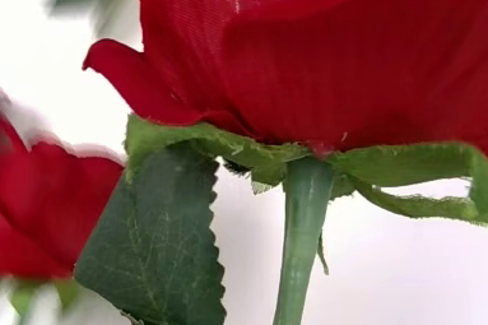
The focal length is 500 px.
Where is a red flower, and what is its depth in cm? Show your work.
Location: (41, 209)
Opposite edges: (21, 277), (49, 143)
Size in pixels = √((49 − 21)² + (277 − 143)²) = 137 px
Actual size ≈ 5.7 cm
Depth = focal length × actual size / size in pixels = 500 × 5.7 / 137 = 20.8 cm
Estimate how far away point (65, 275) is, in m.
0.217
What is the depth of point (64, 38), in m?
0.302
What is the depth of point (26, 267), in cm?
20.6
